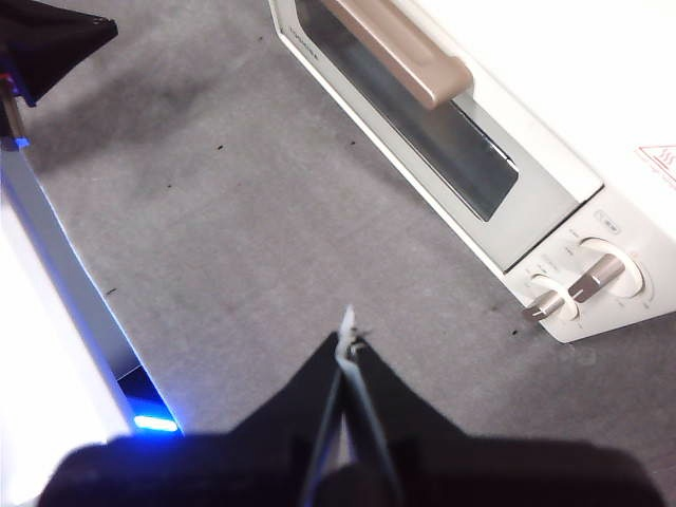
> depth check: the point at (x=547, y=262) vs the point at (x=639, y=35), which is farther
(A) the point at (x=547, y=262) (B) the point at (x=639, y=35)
(A) the point at (x=547, y=262)
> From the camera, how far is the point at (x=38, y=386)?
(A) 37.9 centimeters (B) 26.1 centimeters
(A) 37.9 centimeters
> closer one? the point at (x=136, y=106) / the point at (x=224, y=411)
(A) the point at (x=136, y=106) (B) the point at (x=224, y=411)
(B) the point at (x=224, y=411)
